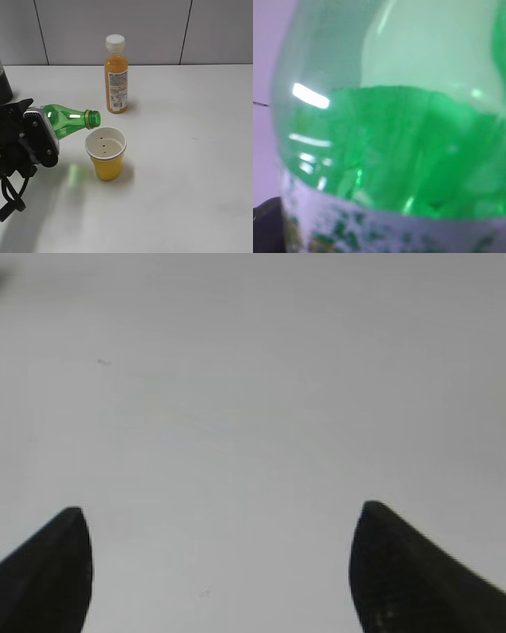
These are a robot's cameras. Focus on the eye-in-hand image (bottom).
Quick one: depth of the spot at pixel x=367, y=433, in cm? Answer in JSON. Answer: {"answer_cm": 40.6}
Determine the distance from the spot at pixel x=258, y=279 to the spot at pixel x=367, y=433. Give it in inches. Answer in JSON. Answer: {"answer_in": 8.4}
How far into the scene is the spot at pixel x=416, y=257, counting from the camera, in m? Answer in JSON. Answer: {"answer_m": 0.556}
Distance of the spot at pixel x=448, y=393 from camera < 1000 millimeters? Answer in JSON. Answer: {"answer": true}
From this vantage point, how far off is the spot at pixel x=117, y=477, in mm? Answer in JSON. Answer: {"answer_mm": 369}
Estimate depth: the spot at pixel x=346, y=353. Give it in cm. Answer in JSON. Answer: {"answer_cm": 46.0}
